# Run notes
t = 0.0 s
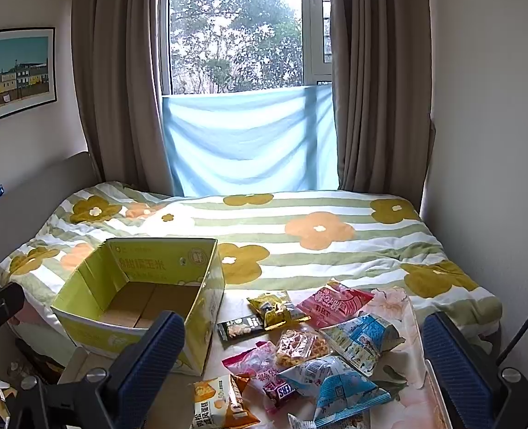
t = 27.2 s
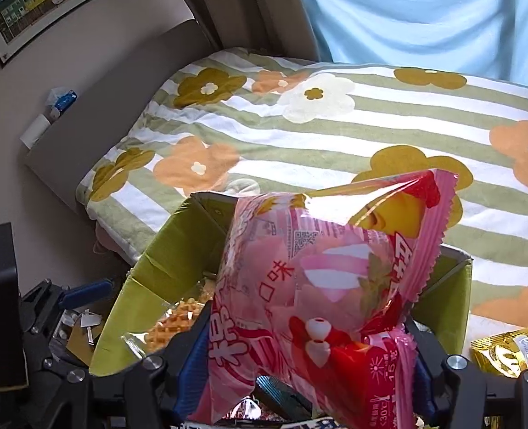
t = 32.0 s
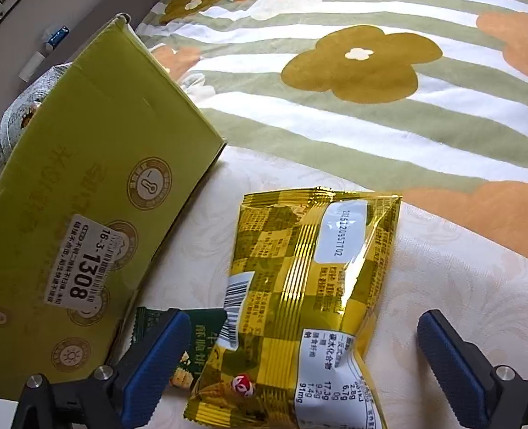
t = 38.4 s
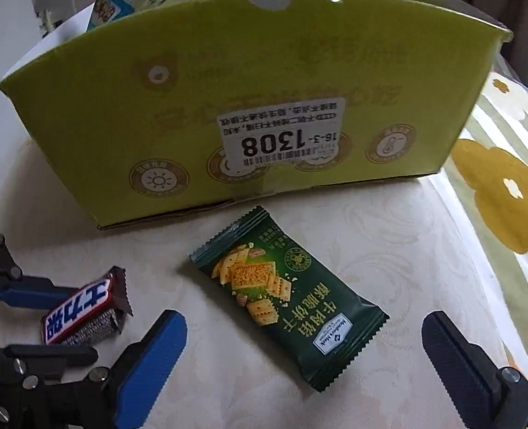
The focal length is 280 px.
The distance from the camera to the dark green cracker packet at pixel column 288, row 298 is 13.1 centimetres.
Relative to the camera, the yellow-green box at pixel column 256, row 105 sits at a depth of 11.1 centimetres.
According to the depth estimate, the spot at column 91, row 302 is 12.3 centimetres from the camera.
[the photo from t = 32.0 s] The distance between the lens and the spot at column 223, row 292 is 15.2 centimetres.
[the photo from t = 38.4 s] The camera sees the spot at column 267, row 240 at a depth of 14.9 centimetres.
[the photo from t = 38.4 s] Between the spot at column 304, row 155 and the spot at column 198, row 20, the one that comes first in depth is the spot at column 198, row 20.
